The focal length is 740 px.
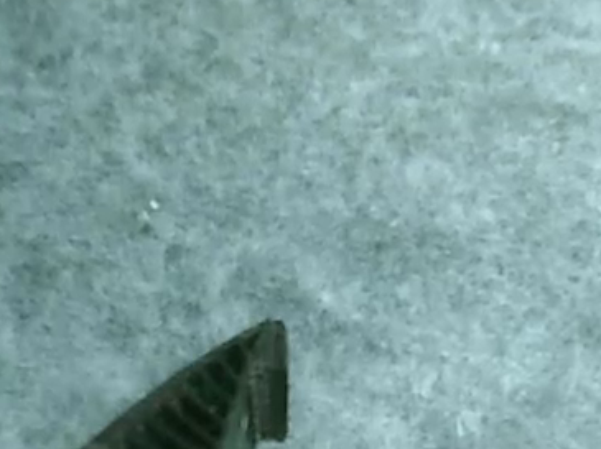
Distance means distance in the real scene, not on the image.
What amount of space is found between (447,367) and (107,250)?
2.56 inches

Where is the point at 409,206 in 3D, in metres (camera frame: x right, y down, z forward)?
(0.020, -0.003, 0.136)

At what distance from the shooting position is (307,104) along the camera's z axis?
13.5cm

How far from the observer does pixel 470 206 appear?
137 mm

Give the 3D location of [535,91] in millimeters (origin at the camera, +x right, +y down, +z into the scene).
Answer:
(44, -25, 138)

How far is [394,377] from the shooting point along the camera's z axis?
0.446 ft

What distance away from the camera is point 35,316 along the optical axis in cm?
13.3

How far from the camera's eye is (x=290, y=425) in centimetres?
13.5

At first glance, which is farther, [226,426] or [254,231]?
[254,231]

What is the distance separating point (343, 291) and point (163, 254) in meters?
0.033

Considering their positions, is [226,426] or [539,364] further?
[539,364]

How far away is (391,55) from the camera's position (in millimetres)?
136

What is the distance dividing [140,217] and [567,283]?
8.0 cm

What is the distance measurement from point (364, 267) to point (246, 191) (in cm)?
2.6

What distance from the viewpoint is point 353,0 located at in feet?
0.446

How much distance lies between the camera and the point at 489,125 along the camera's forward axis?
0.450 feet

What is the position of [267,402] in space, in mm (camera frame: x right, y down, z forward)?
(-5, 27, 112)

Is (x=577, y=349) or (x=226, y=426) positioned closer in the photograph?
(x=226, y=426)

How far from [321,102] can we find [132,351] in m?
0.056

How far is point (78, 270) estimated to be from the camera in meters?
0.134
